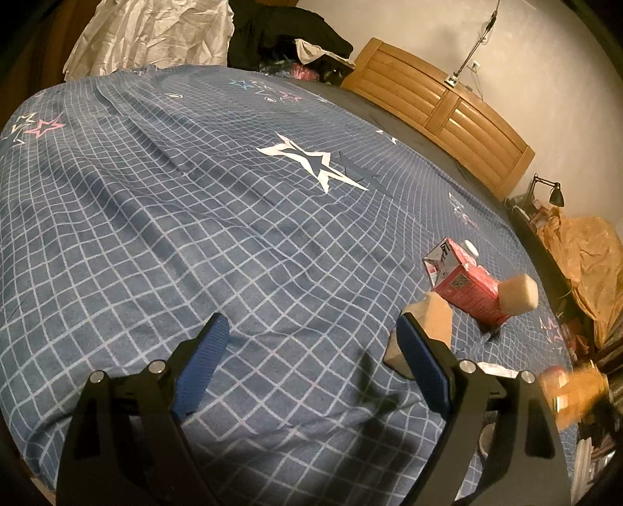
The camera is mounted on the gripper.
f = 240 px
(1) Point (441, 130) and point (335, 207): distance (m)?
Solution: 1.68 metres
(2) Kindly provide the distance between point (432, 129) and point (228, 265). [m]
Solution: 1.79 metres
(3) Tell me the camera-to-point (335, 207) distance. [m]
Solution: 0.22 metres
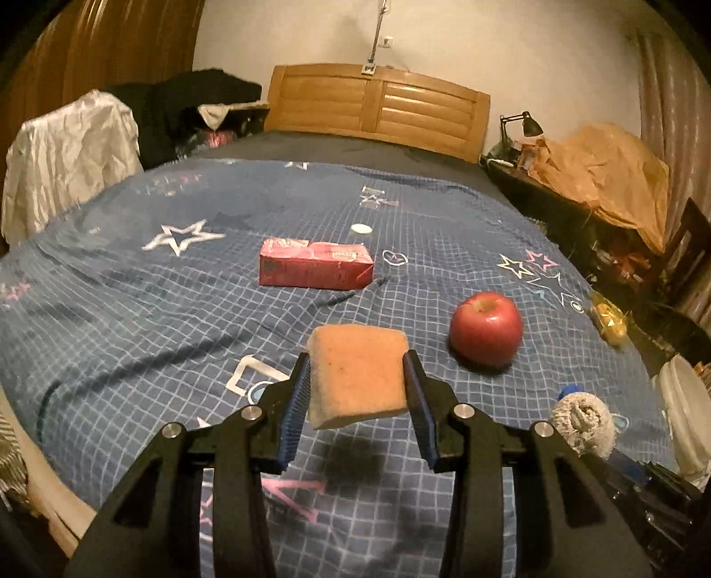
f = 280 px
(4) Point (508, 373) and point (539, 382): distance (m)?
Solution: 0.04 metres
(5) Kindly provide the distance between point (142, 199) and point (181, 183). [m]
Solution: 0.14 metres
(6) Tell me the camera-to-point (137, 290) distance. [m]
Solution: 0.26 metres
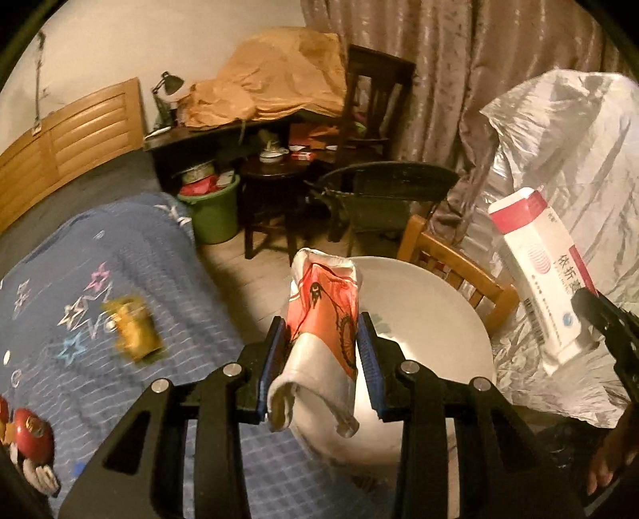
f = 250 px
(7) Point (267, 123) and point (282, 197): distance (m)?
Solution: 0.41 metres
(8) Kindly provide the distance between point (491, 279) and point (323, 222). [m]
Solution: 1.15 metres
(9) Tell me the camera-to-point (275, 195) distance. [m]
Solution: 1.18 metres
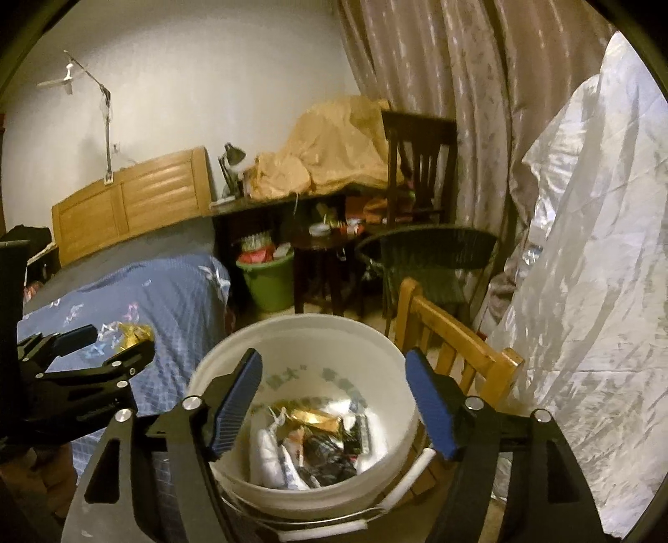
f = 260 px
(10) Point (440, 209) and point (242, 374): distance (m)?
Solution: 1.26 metres
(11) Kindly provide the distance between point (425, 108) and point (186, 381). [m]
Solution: 1.53 metres
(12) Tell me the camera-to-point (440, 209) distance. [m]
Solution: 1.15 metres
